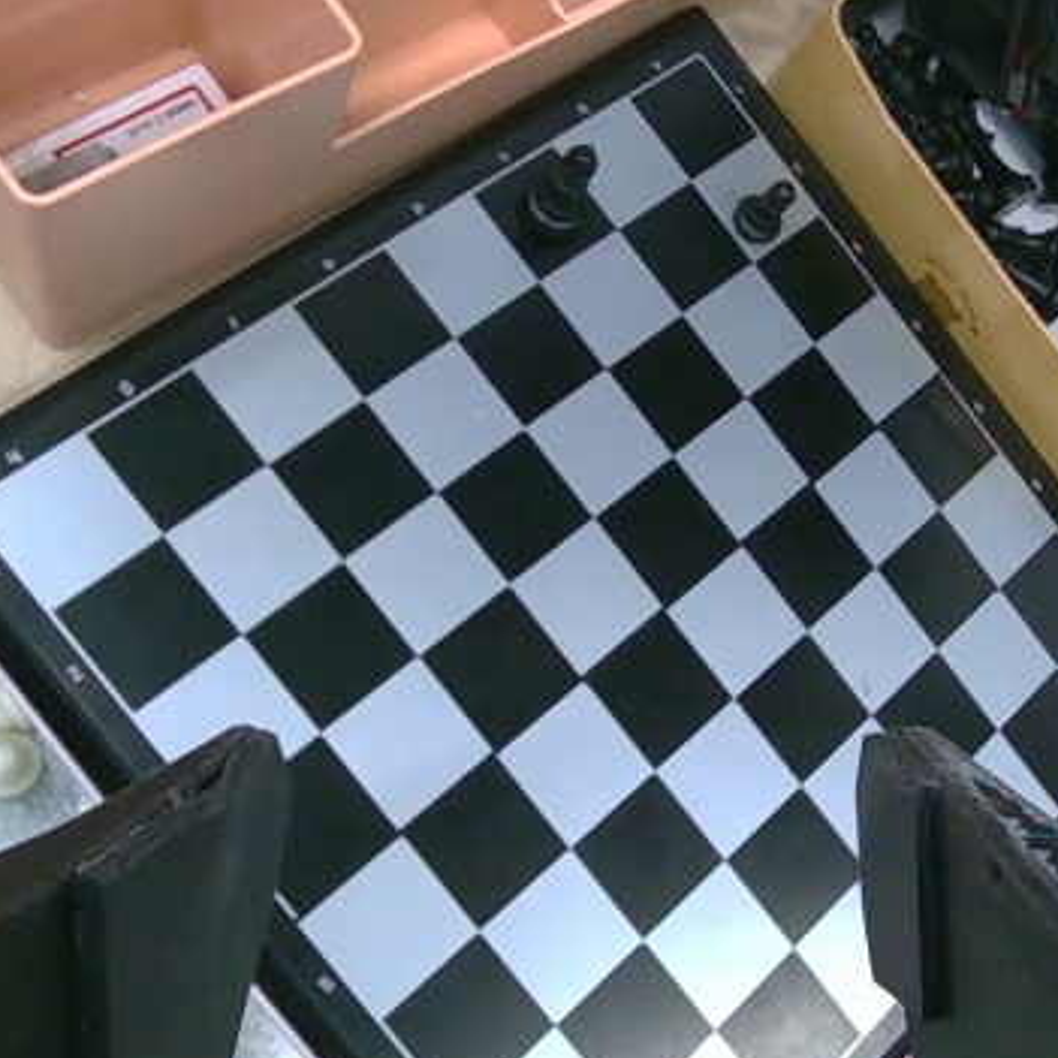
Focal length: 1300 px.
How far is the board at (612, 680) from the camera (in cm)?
35.9
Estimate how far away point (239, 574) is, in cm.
32.7
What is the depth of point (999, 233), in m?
0.447
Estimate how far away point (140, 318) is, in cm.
34.5
